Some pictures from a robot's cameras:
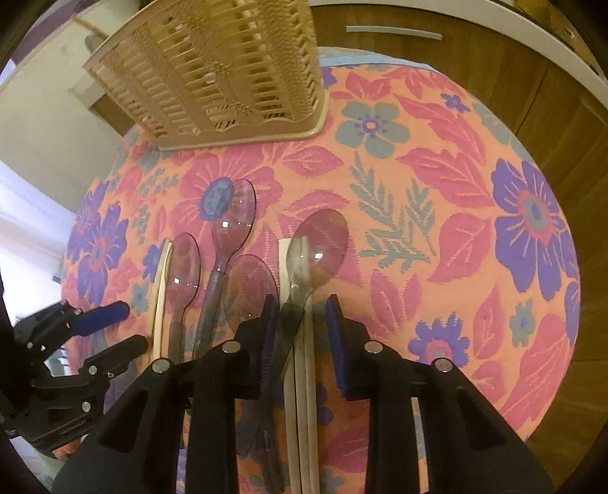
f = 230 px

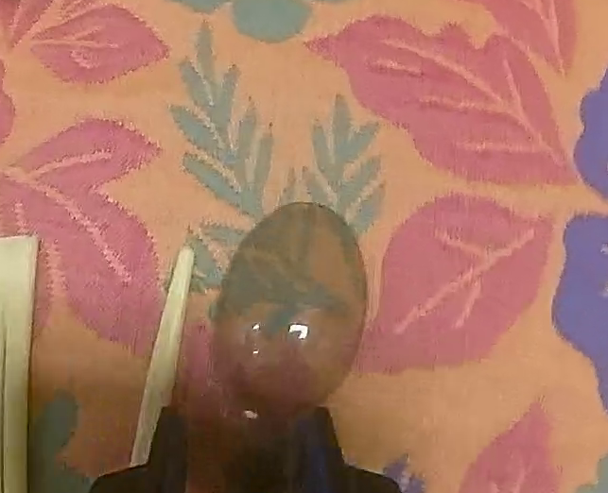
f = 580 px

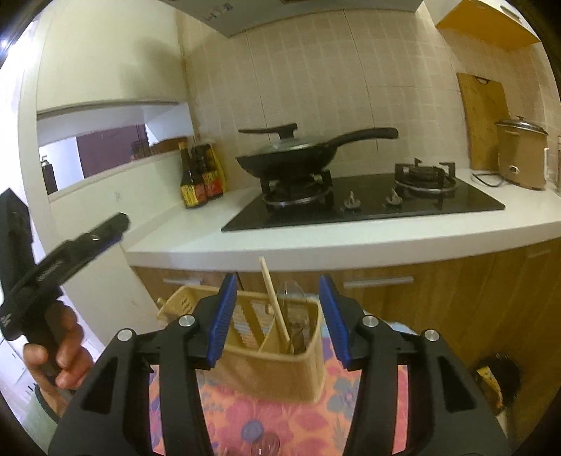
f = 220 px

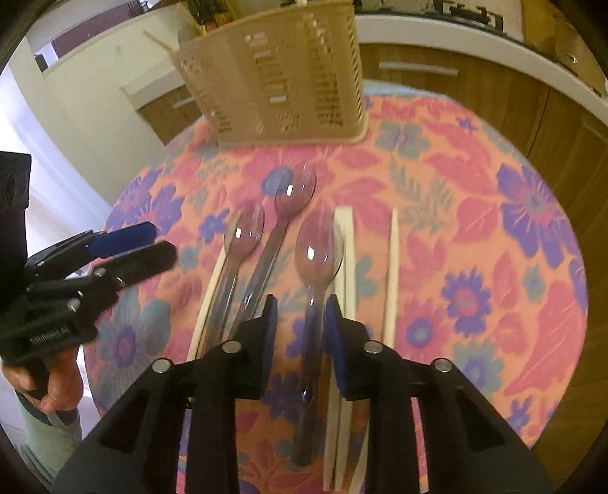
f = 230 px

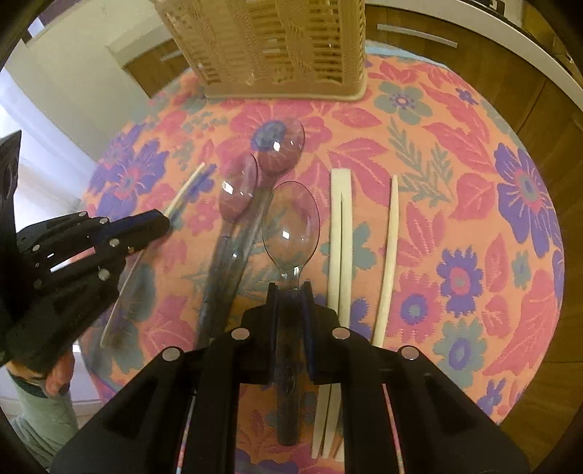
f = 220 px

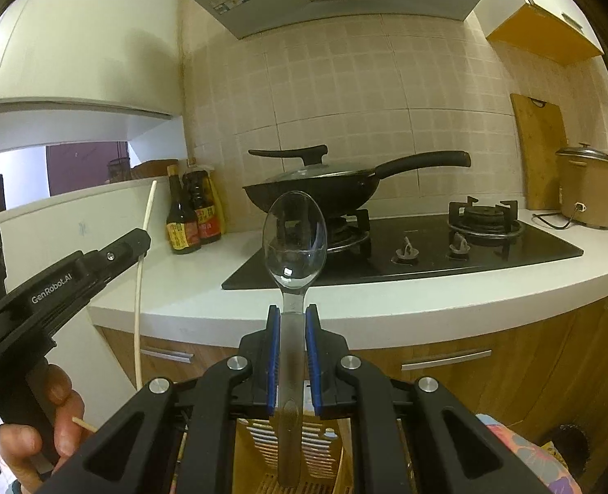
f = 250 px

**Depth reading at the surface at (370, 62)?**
Somewhere near 67.3 centimeters.

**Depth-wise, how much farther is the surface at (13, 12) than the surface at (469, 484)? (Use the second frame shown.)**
Depth difference is 3.9 centimeters.

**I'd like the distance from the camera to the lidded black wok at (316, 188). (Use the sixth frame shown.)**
The camera is 44.1 centimeters from the lidded black wok at (316, 188).

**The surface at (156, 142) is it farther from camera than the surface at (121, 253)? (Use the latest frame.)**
yes

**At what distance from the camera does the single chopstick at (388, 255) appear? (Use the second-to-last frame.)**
Approximately 12.8 centimeters.

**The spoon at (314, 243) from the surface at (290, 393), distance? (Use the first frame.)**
About 9.2 centimeters.

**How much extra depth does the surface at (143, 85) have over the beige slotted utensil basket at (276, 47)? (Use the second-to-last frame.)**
The surface at (143, 85) sits 29.5 centimeters further back.

